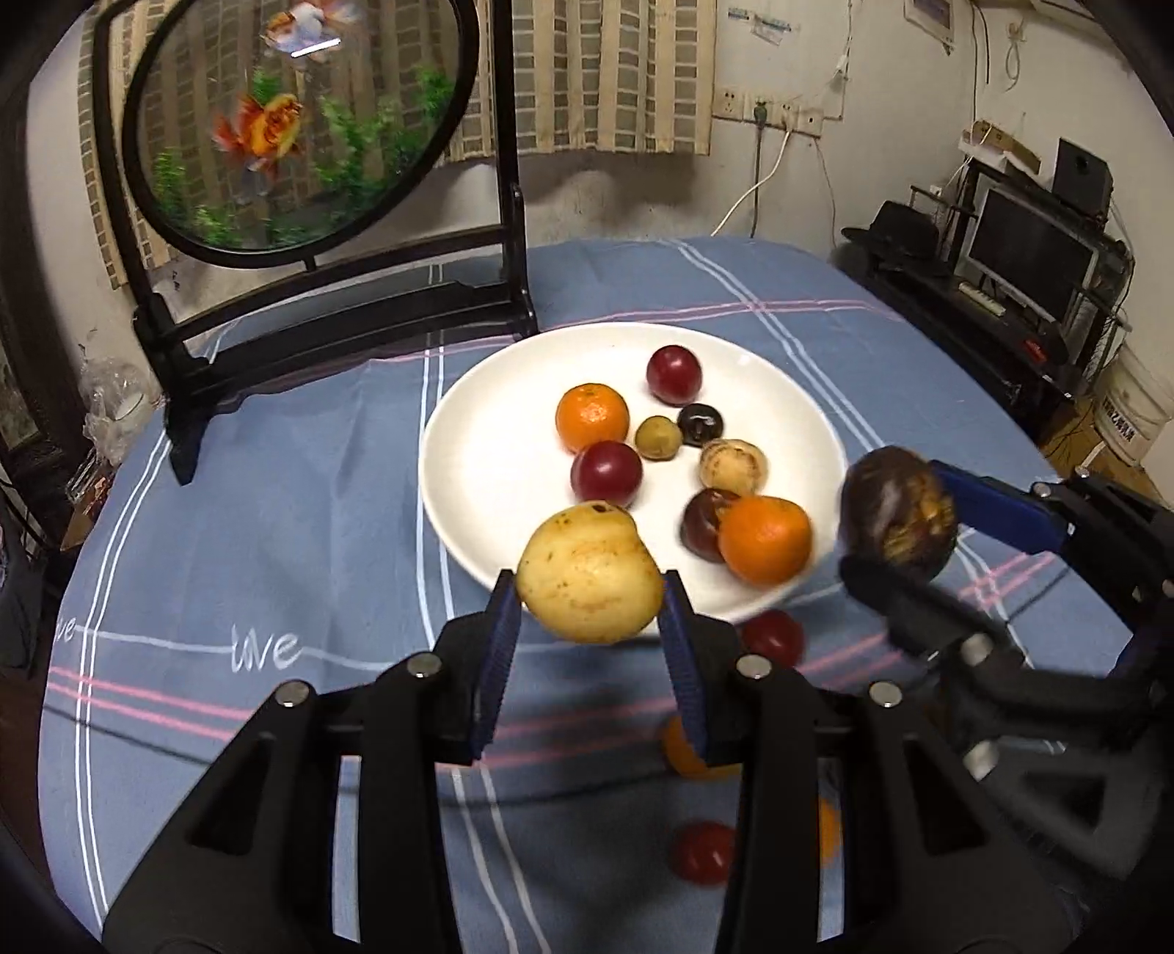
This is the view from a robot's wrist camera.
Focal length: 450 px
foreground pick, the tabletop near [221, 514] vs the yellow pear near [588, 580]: yellow pear
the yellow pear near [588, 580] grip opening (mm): 33
